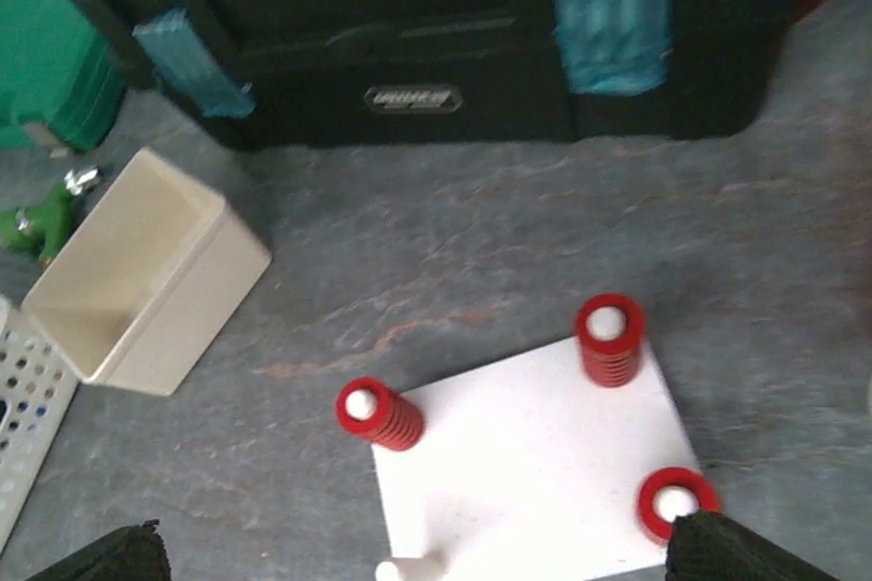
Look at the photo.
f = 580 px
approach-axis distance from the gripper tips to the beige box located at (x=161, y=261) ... 35.6 cm
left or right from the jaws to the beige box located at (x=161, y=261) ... Left
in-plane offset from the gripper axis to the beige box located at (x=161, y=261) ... Left by 19.1 cm, then down by 6.6 cm
